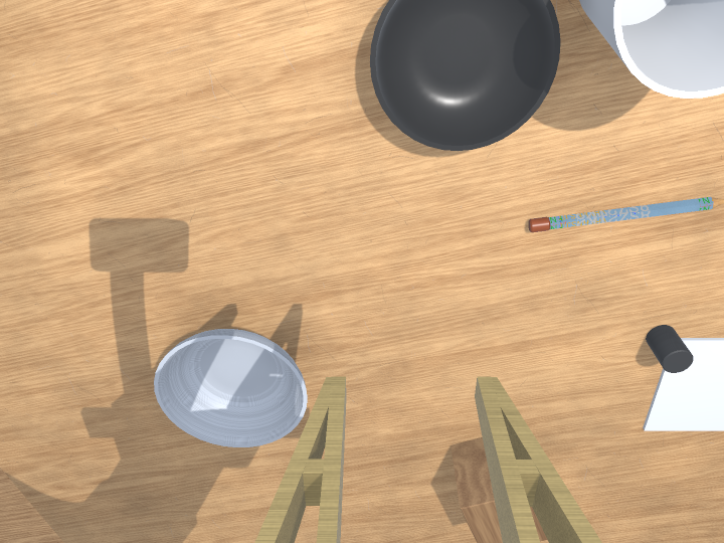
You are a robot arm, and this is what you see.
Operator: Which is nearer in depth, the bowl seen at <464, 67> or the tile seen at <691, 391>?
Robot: bowl
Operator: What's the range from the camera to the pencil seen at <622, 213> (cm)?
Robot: 37.5
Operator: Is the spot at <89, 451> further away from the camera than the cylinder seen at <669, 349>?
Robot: Yes
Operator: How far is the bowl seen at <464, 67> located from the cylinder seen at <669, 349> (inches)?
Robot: 9.7
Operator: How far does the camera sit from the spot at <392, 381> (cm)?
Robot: 46.6
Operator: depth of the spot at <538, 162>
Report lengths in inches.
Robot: 14.4
